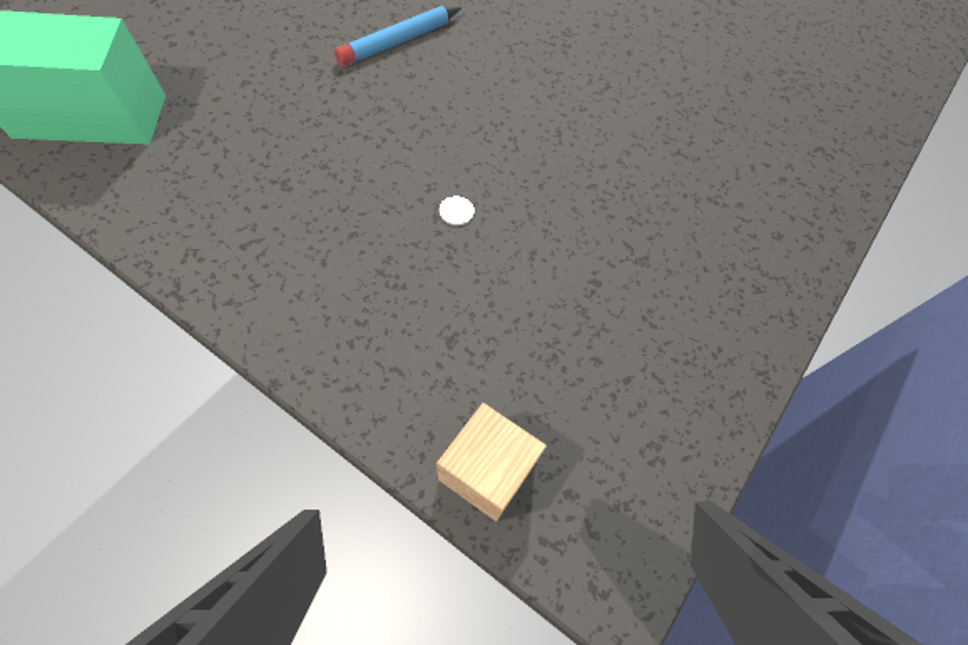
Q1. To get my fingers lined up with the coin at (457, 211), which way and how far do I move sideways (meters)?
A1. 0.029 meters left

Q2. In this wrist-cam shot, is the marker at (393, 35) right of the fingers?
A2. no

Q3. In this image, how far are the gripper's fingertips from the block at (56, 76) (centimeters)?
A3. approx. 36.4 centimeters

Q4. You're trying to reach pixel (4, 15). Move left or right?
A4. left

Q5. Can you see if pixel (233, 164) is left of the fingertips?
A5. yes

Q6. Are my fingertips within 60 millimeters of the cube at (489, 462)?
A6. no

